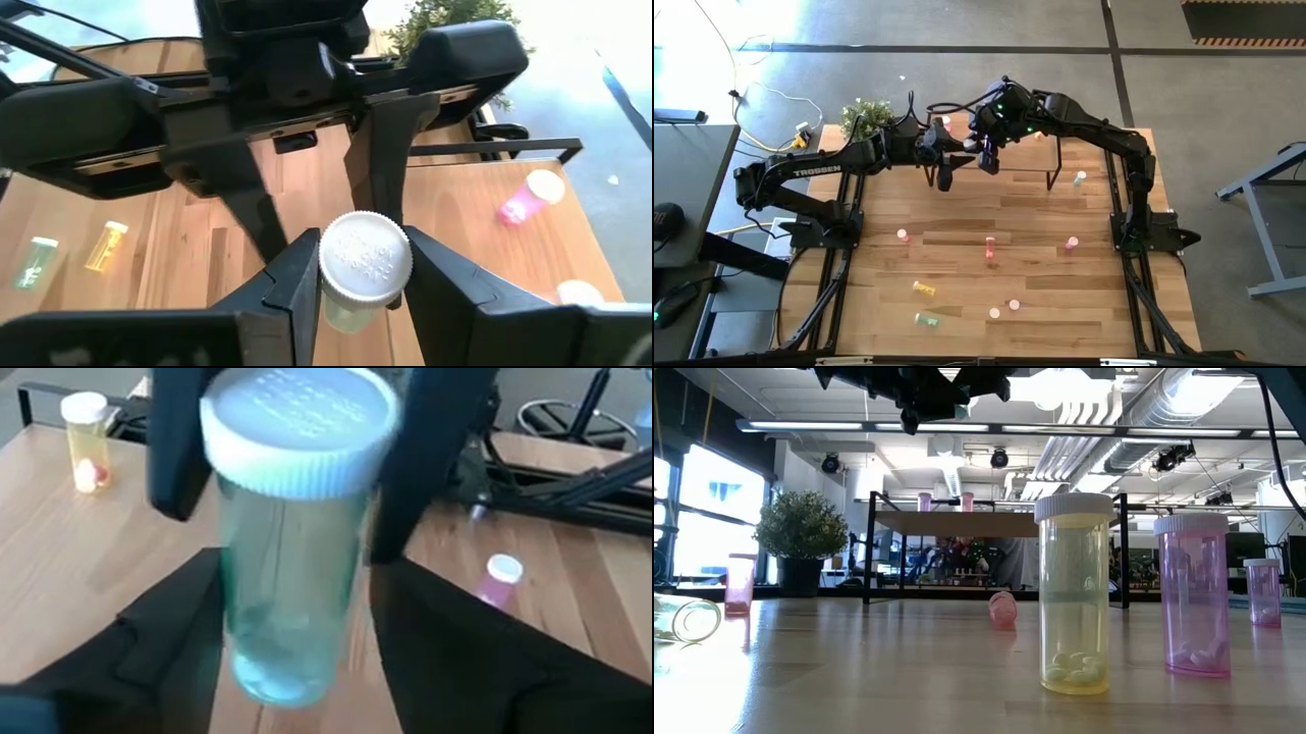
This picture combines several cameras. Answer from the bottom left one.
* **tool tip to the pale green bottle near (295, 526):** 2.9 cm
